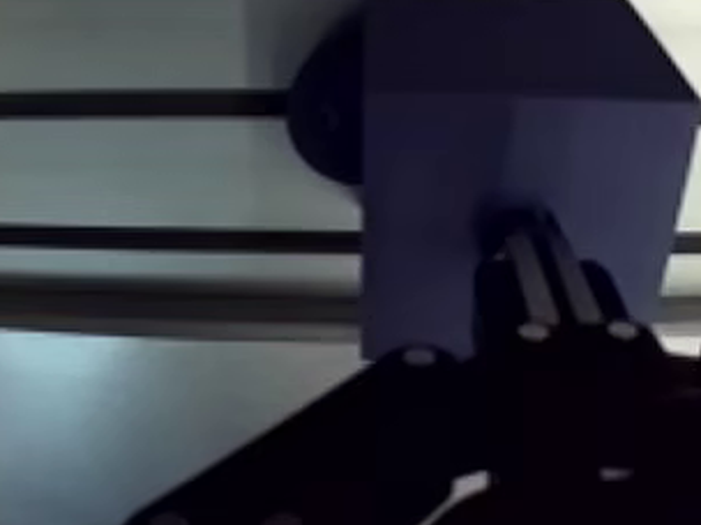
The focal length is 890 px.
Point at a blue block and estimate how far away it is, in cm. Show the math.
Pixel: (533, 109)
Opposite edges: (365, 172), (686, 172)
Span in the image = 686 − 365 = 321 px
True span ≈ 7.3 cm
Depth = focal length × true span ÷ span in the image = 890 × 7.3 ÷ 321 = 20.2 cm
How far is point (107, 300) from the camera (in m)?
0.299
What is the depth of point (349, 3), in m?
0.245
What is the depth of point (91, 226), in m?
0.291
